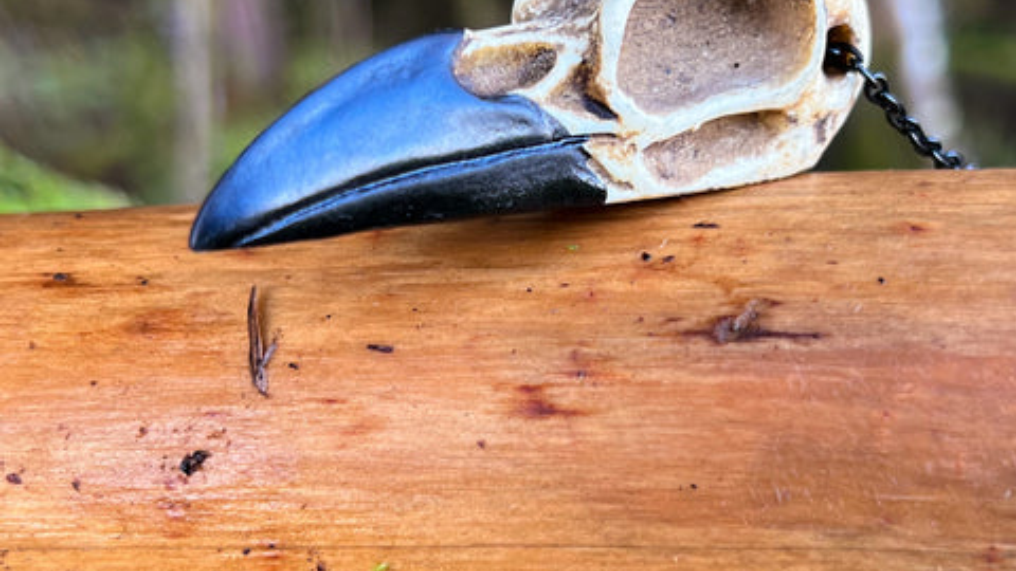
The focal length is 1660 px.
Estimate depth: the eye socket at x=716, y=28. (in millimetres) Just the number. 162
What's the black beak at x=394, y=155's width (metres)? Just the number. 0.014
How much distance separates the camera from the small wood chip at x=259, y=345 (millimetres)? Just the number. 144
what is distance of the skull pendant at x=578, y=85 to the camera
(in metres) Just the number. 0.149
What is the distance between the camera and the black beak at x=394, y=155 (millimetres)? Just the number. 141
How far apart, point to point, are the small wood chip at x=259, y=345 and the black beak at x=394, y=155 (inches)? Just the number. 0.8
